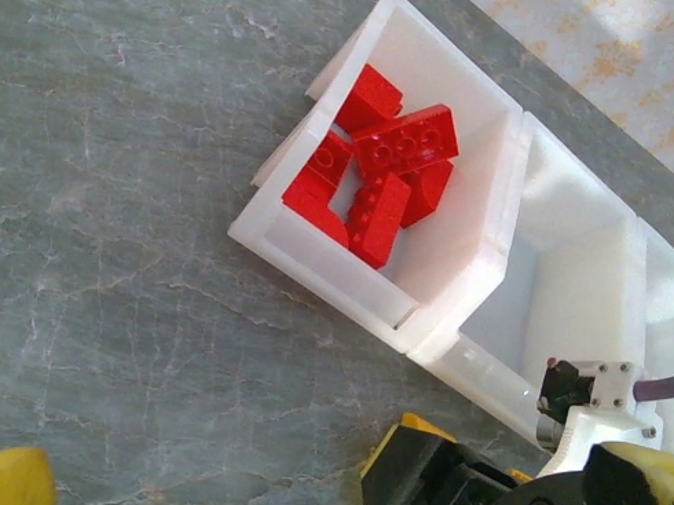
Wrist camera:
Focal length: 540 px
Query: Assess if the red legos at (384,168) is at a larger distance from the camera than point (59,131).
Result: Yes.
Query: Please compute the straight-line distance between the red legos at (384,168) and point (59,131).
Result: 19.2 cm.
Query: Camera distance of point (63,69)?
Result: 28.1 cm.
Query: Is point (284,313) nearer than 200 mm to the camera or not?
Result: No.
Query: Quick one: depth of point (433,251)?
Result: 32.8 cm.
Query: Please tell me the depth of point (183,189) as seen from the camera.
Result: 29.5 cm.
